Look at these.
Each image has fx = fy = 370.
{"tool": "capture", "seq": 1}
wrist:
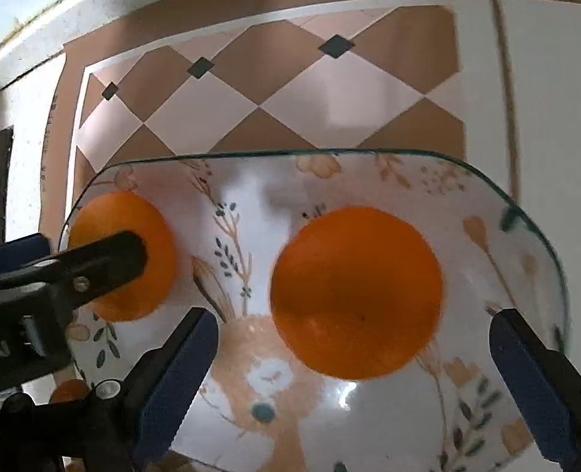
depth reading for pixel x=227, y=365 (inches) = 7
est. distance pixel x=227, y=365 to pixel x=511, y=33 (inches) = 9
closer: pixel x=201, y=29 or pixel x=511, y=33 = pixel x=511, y=33
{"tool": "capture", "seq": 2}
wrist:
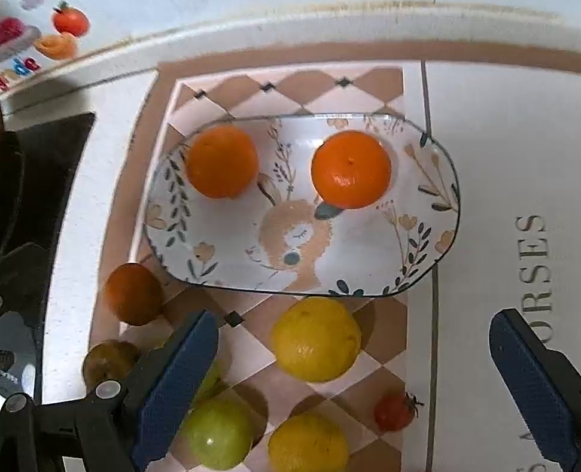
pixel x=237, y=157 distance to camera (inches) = 12
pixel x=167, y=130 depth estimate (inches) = 16
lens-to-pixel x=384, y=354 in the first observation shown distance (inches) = 4
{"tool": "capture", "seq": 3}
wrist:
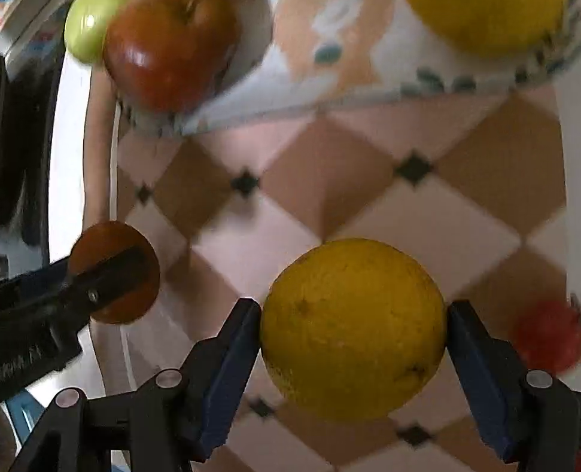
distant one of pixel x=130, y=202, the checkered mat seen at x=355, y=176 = pixel x=130, y=202
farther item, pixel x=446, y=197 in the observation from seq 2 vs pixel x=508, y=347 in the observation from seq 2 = pixel x=446, y=197 in the observation from seq 2
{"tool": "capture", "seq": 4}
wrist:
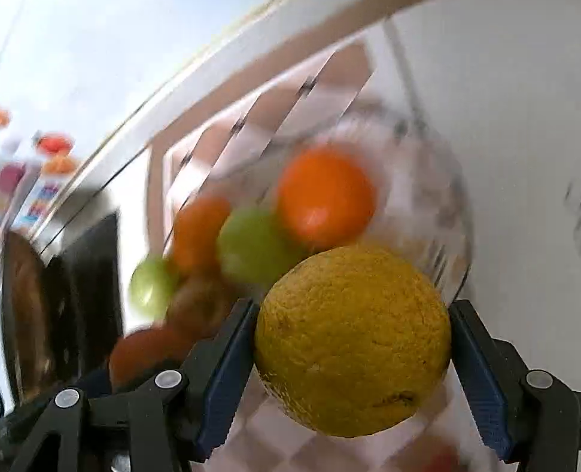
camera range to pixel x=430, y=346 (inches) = 4
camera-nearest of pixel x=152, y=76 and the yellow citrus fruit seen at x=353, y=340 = yellow citrus fruit seen at x=353, y=340
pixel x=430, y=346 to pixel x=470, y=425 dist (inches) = 6
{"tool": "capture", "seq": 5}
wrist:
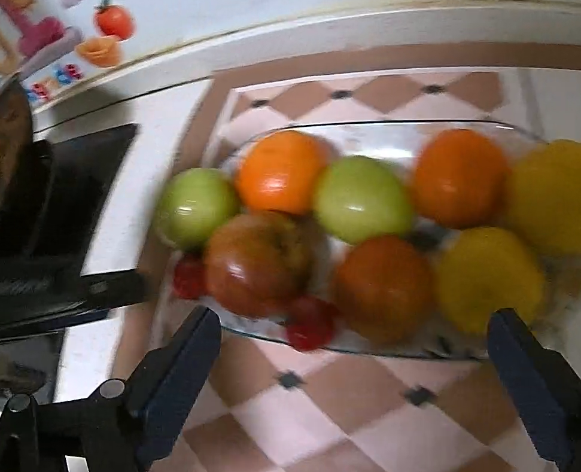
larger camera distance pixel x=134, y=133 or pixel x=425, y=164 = pixel x=134, y=133
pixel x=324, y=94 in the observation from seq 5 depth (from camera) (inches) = 12
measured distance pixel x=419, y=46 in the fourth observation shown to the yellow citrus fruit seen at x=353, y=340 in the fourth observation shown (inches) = 9
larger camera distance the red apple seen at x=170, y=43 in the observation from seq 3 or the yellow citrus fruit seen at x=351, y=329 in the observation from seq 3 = red apple
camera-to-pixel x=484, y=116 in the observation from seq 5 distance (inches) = 10
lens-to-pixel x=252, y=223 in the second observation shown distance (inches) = 13
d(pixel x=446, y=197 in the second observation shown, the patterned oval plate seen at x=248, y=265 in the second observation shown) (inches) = 7
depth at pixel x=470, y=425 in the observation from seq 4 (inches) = 7
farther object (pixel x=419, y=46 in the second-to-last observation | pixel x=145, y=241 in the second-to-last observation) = pixel x=145, y=241 in the second-to-last observation
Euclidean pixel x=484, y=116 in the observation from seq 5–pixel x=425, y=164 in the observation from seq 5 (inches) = 4
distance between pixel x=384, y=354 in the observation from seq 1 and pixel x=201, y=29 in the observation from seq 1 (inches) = 8
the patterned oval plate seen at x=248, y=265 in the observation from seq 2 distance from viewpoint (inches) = 12
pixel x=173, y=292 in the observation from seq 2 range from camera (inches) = 13
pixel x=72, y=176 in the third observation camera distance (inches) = 11
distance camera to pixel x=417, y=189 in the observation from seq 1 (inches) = 5
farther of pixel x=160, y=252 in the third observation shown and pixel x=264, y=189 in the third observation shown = pixel x=160, y=252 in the third observation shown
